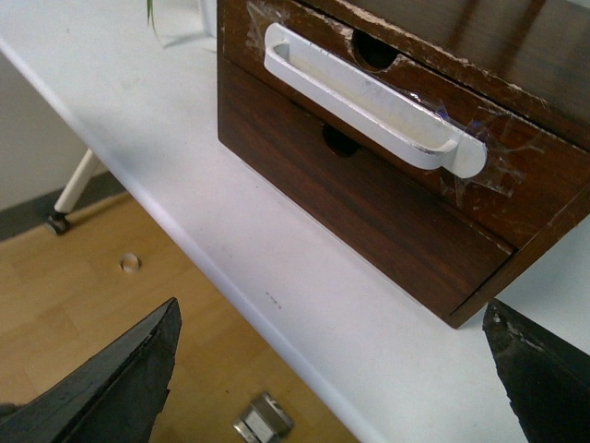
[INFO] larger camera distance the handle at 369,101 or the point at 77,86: point at 77,86
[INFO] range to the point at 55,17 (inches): 25.0
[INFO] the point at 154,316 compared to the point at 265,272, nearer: point at 154,316
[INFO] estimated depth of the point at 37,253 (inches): 47.2
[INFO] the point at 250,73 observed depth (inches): 14.2
